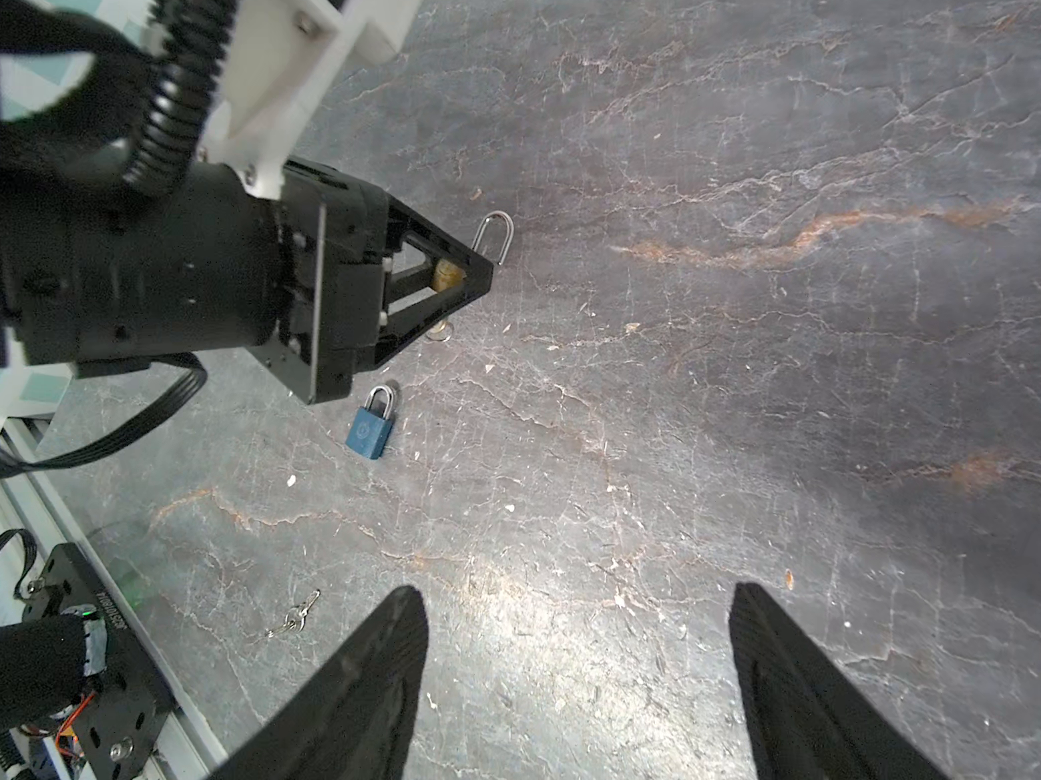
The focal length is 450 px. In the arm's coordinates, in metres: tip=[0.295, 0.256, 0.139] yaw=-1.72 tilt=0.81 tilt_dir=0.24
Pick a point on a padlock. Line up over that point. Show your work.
Padlock: at (368, 434)
Where the gripper would land: (675, 550)
Error right in the picture ≈ -0.184 m
Error up in the picture ≈ 0.059 m
Picture right, in the arm's axes = (cos(yaw), sin(yaw)) = (cos(-1.72), sin(-1.72)) = (-0.149, -0.989)
Picture up, in the arm's axes = (-sin(yaw), cos(yaw)) = (0.989, -0.149)
Move = error right × picture right + error up × picture up = -0.184 × (-0.149, -0.989) + 0.059 × (0.989, -0.149) = (0.086, 0.173) m
Target = tip + move = (0.295, 0.256) + (0.086, 0.173) = (0.381, 0.429) m
Length of the move = √(0.086² + 0.173²) = 0.193 m
Lined up to begin with (within 0.02 m)? 0.193 ≥ 0.02, so no
